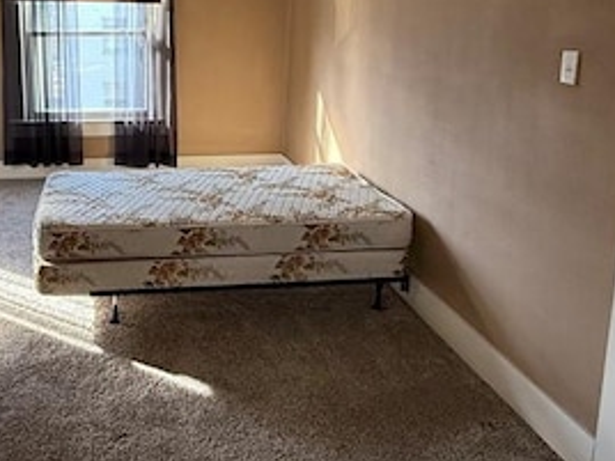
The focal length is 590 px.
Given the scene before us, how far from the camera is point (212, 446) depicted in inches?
85.6

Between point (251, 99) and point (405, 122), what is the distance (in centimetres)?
216

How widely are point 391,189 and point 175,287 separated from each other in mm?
1271

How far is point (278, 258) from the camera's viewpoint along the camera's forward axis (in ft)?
9.53

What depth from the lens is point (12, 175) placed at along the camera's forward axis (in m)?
4.53

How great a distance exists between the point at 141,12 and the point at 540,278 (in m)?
3.40

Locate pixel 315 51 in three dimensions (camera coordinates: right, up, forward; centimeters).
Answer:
(5, 130, 425)

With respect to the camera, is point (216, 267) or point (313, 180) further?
point (313, 180)

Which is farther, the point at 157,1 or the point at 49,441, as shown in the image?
the point at 157,1

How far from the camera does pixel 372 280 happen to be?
10.2 feet

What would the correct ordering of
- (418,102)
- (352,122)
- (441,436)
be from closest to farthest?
(441,436)
(418,102)
(352,122)

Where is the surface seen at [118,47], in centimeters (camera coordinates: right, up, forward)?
(-151, 147, 440)

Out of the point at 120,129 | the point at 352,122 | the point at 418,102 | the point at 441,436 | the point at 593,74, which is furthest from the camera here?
the point at 120,129

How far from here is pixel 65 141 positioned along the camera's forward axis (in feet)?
14.8

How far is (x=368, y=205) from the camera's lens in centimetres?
311

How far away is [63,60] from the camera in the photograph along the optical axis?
428 cm

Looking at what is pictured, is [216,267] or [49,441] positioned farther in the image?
[216,267]

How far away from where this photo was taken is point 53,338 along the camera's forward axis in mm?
2604

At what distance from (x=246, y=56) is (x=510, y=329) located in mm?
3107

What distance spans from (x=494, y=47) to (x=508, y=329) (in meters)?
1.05

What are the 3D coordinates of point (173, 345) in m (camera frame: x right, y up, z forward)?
(-0.61, -0.49, 2.70)

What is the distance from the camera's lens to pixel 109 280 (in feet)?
8.82

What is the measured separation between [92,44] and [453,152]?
298 centimetres
